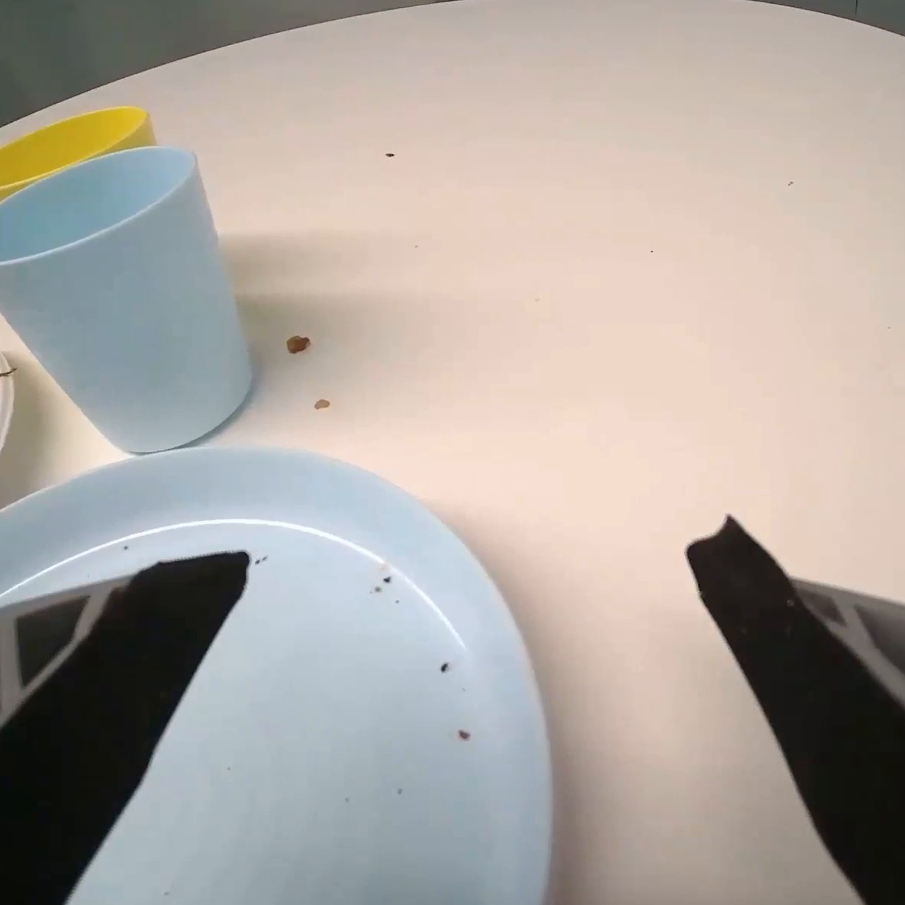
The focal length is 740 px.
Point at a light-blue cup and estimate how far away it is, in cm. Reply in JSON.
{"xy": [101, 267], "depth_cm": 19.5}
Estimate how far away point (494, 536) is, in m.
0.197
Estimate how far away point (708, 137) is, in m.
0.374
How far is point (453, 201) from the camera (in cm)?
36.4
